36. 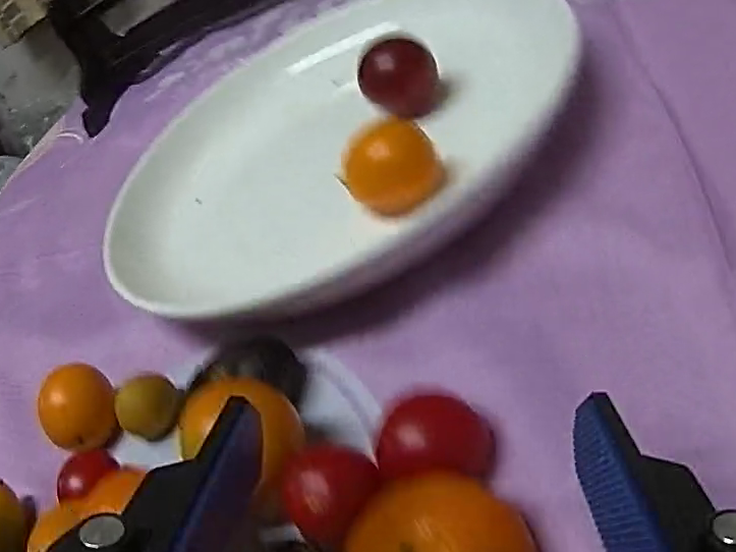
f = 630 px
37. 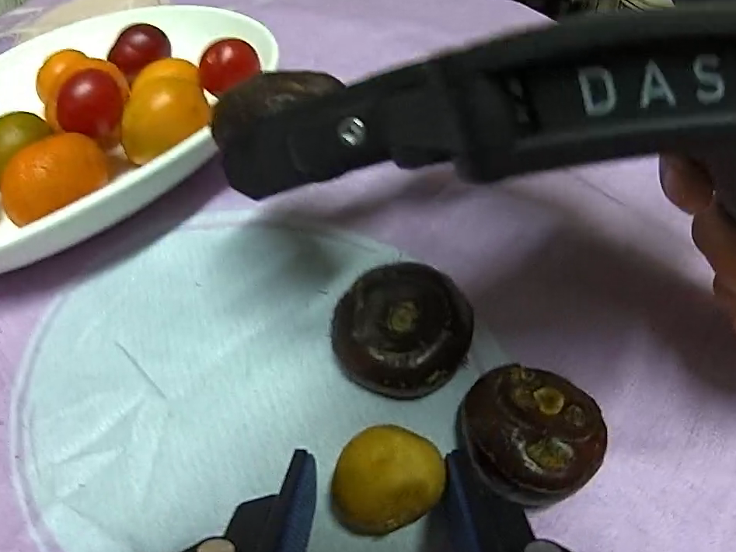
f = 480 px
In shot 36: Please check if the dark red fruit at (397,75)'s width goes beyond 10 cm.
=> no
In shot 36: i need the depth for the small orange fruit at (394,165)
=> Its depth is about 22.9 cm.
